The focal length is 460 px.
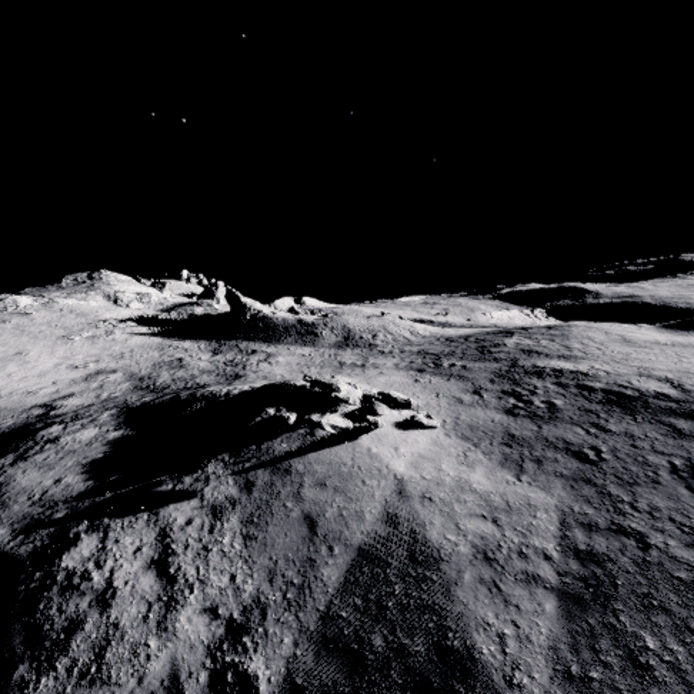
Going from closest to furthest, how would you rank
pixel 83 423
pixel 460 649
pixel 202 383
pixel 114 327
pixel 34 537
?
pixel 460 649, pixel 34 537, pixel 83 423, pixel 202 383, pixel 114 327

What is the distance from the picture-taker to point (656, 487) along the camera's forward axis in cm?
1029

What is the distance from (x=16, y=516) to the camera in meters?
11.6

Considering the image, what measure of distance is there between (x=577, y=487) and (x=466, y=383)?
10.1m

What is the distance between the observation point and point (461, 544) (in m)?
9.25

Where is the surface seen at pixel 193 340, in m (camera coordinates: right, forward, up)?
(-14.87, 46.10, 0.46)

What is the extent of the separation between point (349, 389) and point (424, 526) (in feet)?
24.1

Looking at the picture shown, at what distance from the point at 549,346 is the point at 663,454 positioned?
54.0 feet

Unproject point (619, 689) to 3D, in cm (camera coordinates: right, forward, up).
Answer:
(381, 598, -478)

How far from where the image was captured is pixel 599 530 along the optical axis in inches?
360

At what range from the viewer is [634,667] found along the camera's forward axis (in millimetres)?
6208

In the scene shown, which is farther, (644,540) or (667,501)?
(667,501)

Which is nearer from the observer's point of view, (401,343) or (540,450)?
(540,450)

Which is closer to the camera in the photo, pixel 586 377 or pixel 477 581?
pixel 477 581

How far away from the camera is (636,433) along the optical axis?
43.4ft

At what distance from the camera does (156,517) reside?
11.0m

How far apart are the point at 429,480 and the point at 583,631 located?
5.11 m

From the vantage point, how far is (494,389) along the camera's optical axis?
1939 cm

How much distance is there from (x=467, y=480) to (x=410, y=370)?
14020 millimetres

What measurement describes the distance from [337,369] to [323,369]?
1079 mm

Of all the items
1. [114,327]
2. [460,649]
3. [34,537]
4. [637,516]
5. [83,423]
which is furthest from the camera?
[114,327]

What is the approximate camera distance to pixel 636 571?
7.86 meters

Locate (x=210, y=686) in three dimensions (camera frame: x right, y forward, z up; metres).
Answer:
(-2.11, 7.18, -5.36)
